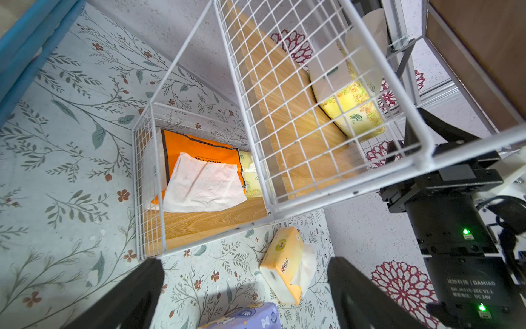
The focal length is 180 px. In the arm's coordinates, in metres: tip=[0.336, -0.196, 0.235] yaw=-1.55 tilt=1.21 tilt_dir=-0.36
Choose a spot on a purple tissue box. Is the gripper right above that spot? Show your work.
Purple tissue box: at (260, 313)
Where the gripper would land: (119, 281)
Offset right in the picture ~ 0.199 m
Offset up in the picture ~ -0.037 m
Picture right, in the arm's axes = (cos(yaw), sin(yaw)) = (cos(-1.55), sin(-1.55)) = (0.021, -1.000)
Picture up, in the arm's axes = (-sin(yaw), cos(yaw)) = (1.000, 0.021)
Move = offset right * picture right + offset up * picture up = 0.199 * (0.021, -1.000) + (-0.037) * (1.000, 0.021) = (-0.033, -0.200) m
Target = tip + move = (0.336, -0.196) + (-0.033, -0.200) = (0.303, -0.396) m
Length of the move = sqrt((-0.033)**2 + (-0.200)**2) = 0.203 m
Lined up (within 0.02 m)? 0.203 >= 0.02, so no
